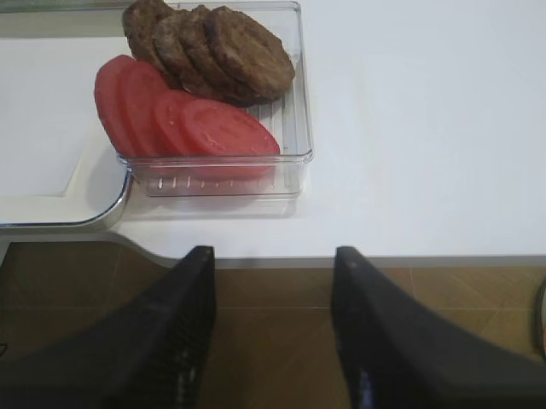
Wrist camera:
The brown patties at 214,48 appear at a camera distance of 32.8 centimetres.
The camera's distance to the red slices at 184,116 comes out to 30.0 centimetres.
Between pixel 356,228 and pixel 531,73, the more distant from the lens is pixel 531,73.
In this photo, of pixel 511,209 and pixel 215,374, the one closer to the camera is pixel 511,209.
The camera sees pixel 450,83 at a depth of 39.2 centimetres.
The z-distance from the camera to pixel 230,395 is 100.4 centimetres.
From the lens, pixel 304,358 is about 105.3 centimetres away.
